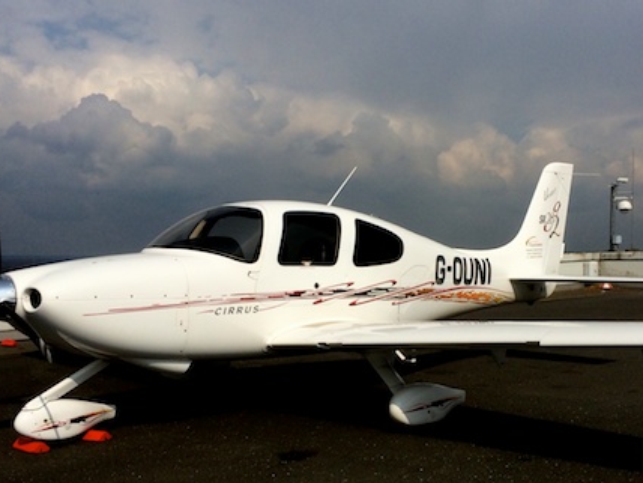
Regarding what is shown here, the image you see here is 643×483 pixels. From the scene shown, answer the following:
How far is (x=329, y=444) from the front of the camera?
5.80m

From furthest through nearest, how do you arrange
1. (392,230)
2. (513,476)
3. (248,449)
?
1. (392,230)
2. (248,449)
3. (513,476)

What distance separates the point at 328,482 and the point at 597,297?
2264 centimetres

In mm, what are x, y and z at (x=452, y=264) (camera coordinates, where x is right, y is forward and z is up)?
(1632, 8725, -281)

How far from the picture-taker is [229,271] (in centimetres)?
641

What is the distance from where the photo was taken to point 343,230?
287 inches

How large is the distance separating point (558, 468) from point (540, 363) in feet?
17.5

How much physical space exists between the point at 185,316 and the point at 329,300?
1.55m

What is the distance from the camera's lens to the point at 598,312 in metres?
18.9

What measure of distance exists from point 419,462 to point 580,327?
1718mm

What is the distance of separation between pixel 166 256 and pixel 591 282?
5.74 m

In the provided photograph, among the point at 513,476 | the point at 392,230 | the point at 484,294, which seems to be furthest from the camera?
the point at 484,294

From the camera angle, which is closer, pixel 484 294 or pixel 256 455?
pixel 256 455

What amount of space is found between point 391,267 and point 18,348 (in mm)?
7576

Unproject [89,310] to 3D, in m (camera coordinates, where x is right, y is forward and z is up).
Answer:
(-1.82, 5.69, -0.54)

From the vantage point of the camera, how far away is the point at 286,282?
6.77 metres

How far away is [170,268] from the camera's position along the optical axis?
20.1 ft

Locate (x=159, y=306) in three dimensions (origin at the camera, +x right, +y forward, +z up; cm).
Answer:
(-134, 600, -54)

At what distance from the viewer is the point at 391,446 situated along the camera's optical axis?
574 centimetres

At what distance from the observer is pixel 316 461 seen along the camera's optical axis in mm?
5327

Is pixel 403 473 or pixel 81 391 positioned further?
pixel 81 391

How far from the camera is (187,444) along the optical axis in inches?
231

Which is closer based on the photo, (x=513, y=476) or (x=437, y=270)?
(x=513, y=476)
